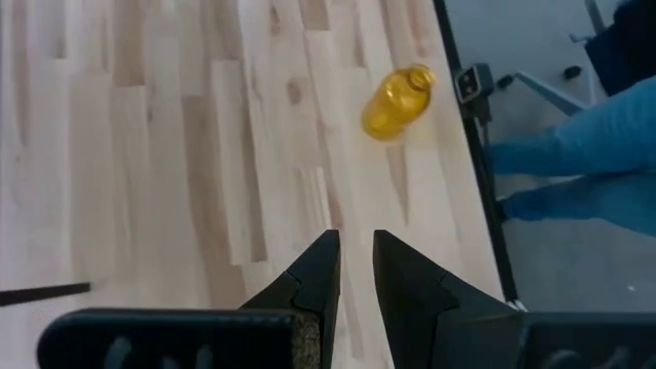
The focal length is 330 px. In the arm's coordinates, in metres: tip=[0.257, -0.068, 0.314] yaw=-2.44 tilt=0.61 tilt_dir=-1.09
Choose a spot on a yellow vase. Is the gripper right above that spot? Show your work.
Yellow vase: pixel (397, 106)
Spot straight below the gripper: (300, 264)
Offset right in the picture ≈ 0.104 m
Offset up in the picture ≈ 0.180 m
Picture right, in the arm's axes = (cos(yaw), sin(yaw)) = (cos(-2.44), sin(-2.44)) = (-0.764, -0.645)
Picture up, in the arm's axes = (-sin(yaw), cos(yaw)) = (0.645, -0.764)
Move = offset right × picture right + offset up × picture up = 0.104 × (-0.764, -0.645) + 0.180 × (0.645, -0.764) = (0.037, -0.205) m
New position = tip + move = (0.257, -0.068) + (0.037, -0.205) = (0.294, -0.273) m
Length of the move = √(0.037² + (-0.205)²) = 0.208 m
Lined up (within 0.02 m)? 0.208 ≥ 0.02, so no
